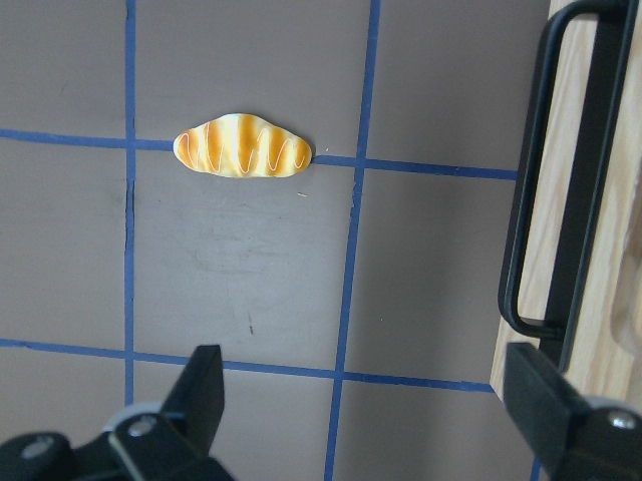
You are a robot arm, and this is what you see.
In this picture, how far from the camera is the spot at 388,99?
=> Approximately 0.461 m
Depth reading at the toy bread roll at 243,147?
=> Approximately 0.470 m
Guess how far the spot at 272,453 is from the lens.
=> Approximately 0.523 m
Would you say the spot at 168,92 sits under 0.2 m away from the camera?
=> No
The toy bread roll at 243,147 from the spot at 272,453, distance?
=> Approximately 0.340 m
